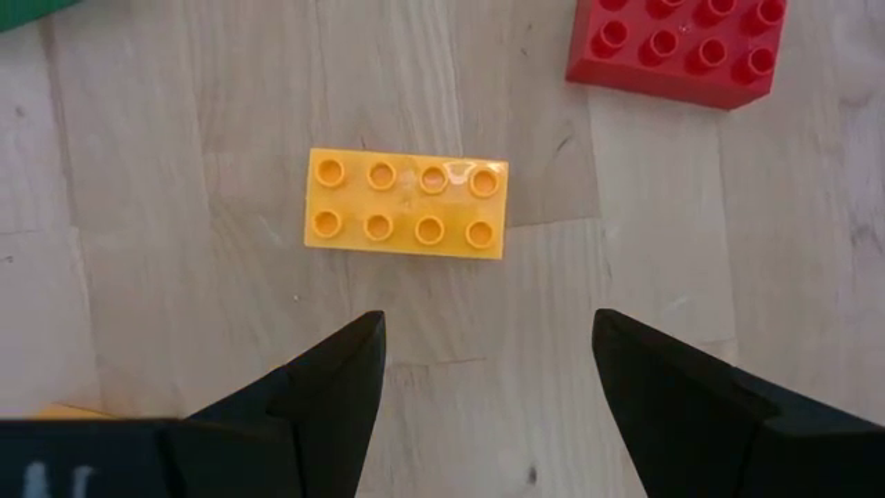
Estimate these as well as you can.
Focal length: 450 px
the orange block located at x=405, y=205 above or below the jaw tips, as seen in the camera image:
above
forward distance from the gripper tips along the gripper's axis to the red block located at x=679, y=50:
6 centimetres
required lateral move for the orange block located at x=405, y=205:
left
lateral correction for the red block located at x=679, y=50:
right
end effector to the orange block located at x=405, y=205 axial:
4 centimetres
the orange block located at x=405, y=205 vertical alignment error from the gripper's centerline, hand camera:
up: 2 centimetres
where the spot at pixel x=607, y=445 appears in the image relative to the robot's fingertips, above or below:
below
